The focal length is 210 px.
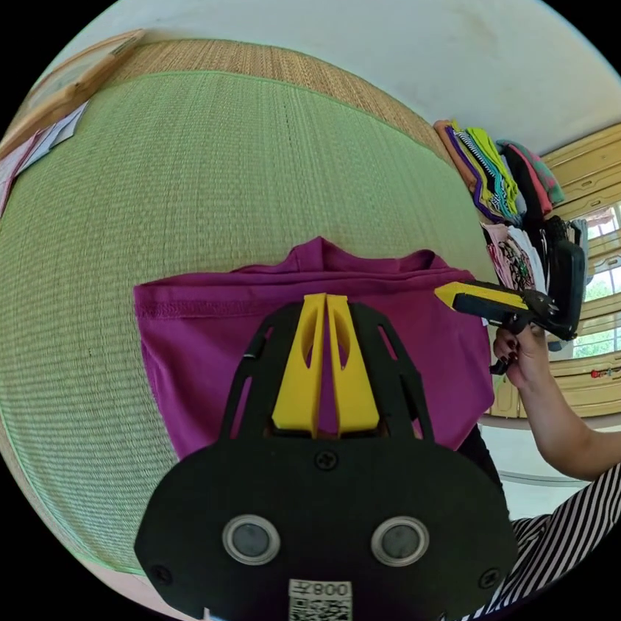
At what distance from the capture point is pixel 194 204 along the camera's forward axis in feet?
0.68

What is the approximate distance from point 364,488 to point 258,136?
402 millimetres

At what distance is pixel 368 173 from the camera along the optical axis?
347 mm

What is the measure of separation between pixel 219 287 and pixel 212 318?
0.03m

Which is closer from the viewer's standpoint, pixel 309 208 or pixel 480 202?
pixel 309 208

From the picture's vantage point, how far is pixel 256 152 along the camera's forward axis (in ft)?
0.82

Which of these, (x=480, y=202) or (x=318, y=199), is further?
(x=480, y=202)

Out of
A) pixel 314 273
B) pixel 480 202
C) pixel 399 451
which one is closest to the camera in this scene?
pixel 399 451

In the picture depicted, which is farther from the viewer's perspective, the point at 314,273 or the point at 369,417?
the point at 314,273

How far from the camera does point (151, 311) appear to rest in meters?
0.15

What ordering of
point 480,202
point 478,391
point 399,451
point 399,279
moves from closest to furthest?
point 399,451 → point 399,279 → point 478,391 → point 480,202

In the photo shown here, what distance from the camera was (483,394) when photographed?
0.37 meters

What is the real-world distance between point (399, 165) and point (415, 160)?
0.14 m

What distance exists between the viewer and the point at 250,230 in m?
0.23

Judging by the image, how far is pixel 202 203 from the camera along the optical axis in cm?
21.1

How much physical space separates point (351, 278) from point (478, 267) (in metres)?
0.58

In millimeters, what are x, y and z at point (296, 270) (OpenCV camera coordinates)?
(-16, -43, 218)

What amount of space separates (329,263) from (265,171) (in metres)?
0.17

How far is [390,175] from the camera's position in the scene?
14.97 inches

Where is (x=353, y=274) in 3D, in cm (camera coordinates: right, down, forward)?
(5.1, -4.4, 24.2)

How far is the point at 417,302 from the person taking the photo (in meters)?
0.31

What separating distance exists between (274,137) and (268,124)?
0.04m

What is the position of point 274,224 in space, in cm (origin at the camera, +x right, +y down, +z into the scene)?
(-4.6, -10.8, 24.6)
